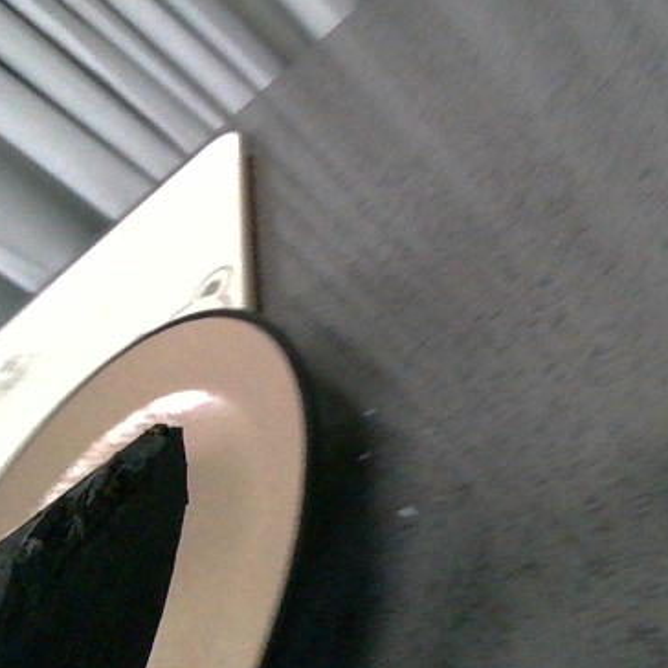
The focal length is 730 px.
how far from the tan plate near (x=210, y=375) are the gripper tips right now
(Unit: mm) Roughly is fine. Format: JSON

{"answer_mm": 196}

